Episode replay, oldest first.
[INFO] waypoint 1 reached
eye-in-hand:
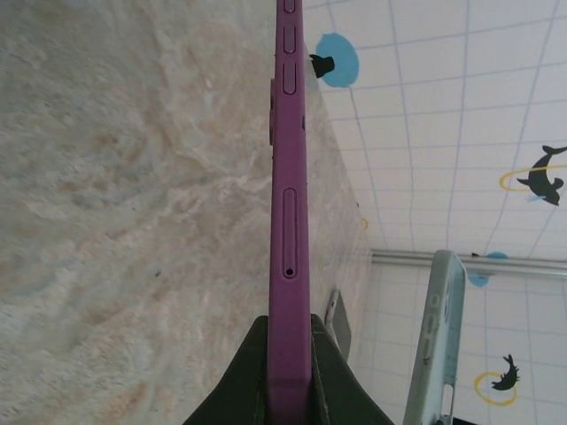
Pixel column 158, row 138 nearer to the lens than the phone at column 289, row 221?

No.

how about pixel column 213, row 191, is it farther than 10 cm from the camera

Yes.

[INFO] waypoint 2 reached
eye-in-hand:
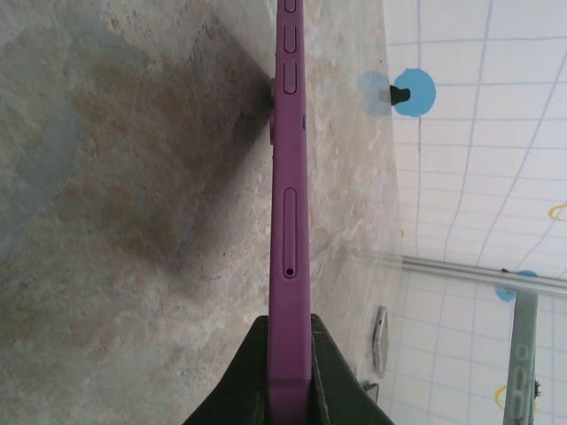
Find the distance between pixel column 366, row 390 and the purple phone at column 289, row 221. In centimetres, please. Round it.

58 cm.

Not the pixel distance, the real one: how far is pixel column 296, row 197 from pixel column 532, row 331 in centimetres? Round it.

19 cm.

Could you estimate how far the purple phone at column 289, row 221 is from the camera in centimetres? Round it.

8 cm.

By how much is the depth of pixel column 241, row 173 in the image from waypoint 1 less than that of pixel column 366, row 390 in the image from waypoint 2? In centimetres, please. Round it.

25 cm.

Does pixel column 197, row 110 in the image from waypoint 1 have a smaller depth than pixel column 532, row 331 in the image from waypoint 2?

No.

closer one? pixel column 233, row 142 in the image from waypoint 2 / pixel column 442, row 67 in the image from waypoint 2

Pixel column 233, row 142 in the image from waypoint 2.

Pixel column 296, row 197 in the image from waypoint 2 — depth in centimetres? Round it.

8 cm.

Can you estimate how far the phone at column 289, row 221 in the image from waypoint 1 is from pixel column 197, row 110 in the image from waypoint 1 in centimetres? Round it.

20 cm.

